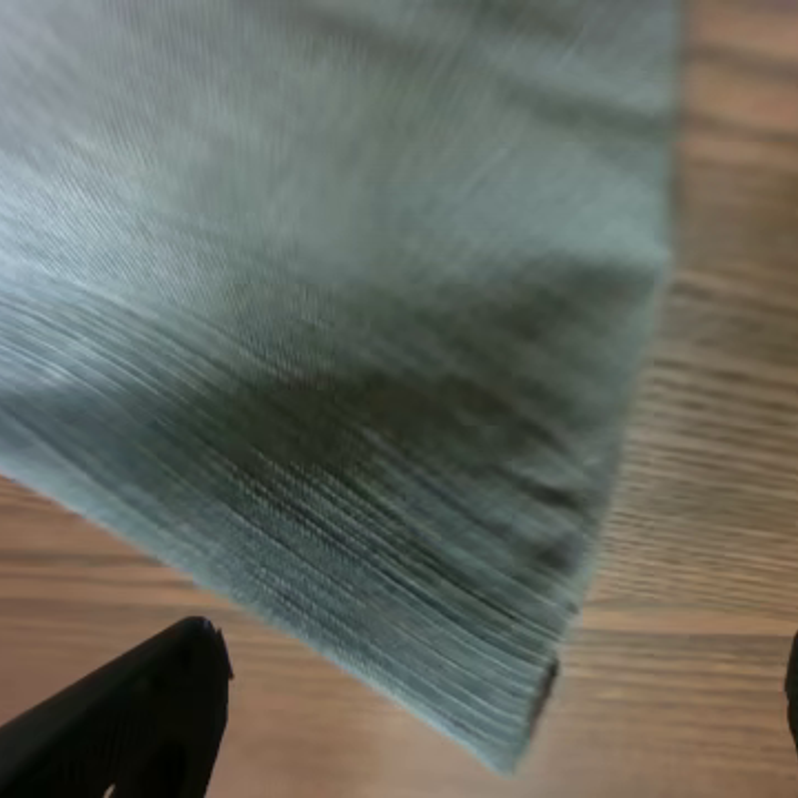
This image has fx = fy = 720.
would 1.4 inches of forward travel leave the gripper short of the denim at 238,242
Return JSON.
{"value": true}

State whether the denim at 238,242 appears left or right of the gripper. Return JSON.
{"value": "left"}

